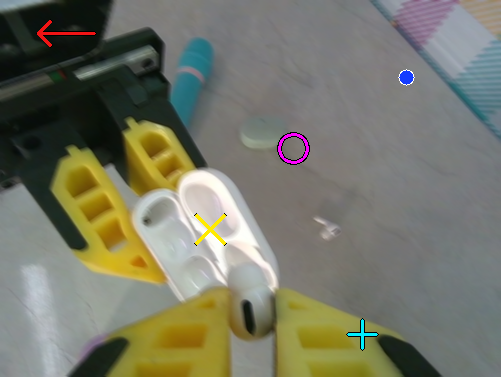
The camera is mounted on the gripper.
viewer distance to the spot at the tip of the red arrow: 9.7 centimetres
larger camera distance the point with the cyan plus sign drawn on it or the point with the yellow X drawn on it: the point with the yellow X drawn on it
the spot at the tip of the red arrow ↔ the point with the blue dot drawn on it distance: 55.9 centimetres
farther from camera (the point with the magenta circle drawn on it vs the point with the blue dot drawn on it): the point with the blue dot drawn on it
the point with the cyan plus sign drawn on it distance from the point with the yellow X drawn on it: 7.0 centimetres
